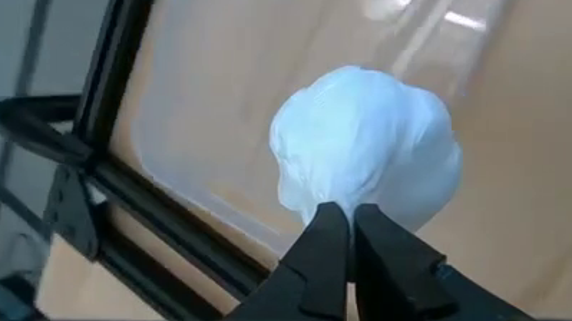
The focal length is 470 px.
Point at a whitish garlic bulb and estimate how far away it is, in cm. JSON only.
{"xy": [367, 155], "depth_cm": 11.8}
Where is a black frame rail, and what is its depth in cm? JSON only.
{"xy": [118, 78], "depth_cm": 32.9}
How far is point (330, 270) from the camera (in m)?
0.072
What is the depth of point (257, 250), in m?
0.317
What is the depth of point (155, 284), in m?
0.340
